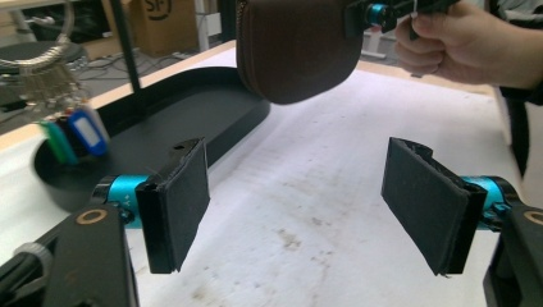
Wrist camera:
Seen from the camera, the pouch at 295,44 lies at a depth of 20 centimetres.
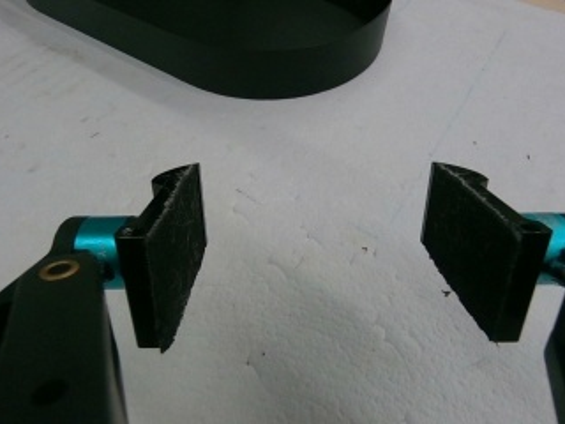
Seen from the camera, the tray at 263,60 lies at a depth of 19 centimetres.
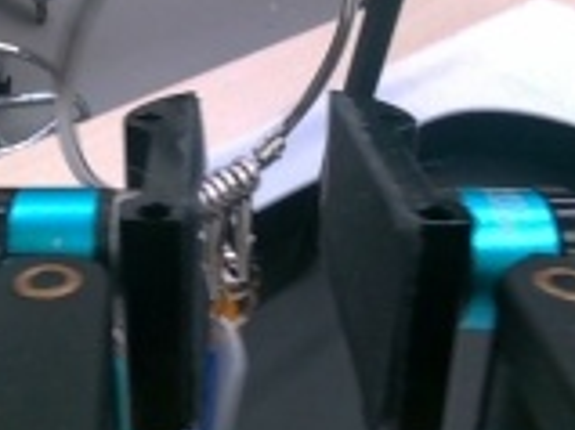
Seen from the camera, the surface at 316,269 lies at a depth of 34 centimetres.
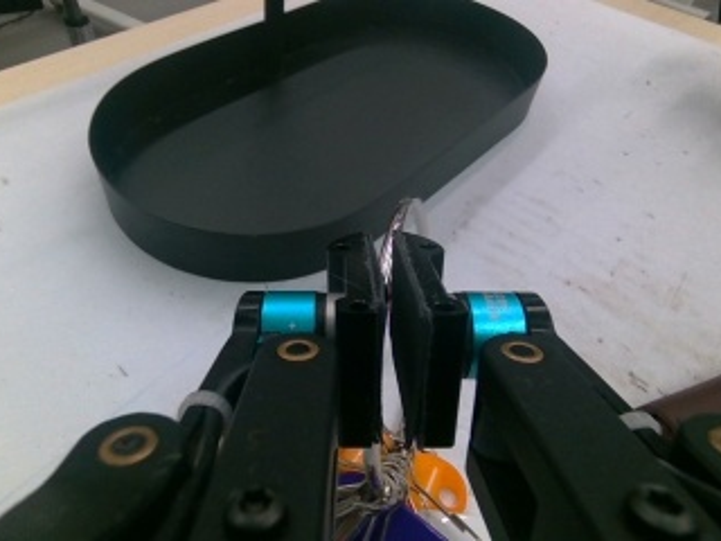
Seen from the camera, the black oval tray at 199,242 lies at a depth of 19 centimetres.
